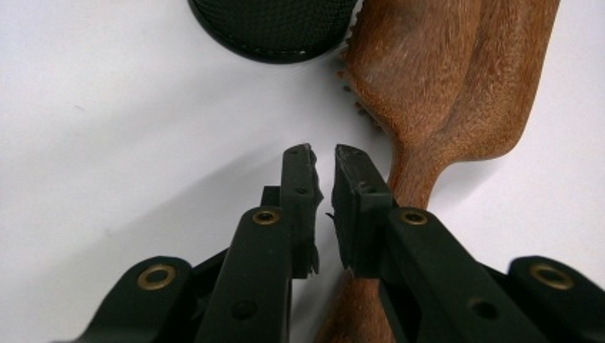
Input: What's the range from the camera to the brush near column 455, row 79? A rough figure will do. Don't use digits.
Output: twelve centimetres
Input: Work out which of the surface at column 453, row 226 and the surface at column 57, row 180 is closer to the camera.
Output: the surface at column 57, row 180
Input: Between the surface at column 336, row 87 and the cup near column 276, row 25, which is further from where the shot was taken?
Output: the surface at column 336, row 87
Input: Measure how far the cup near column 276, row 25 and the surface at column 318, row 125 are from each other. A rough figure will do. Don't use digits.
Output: five centimetres
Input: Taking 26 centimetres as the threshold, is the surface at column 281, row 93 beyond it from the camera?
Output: no
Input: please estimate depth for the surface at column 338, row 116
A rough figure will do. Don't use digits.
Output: fifteen centimetres
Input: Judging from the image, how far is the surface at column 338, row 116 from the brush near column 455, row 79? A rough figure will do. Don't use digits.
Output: five centimetres
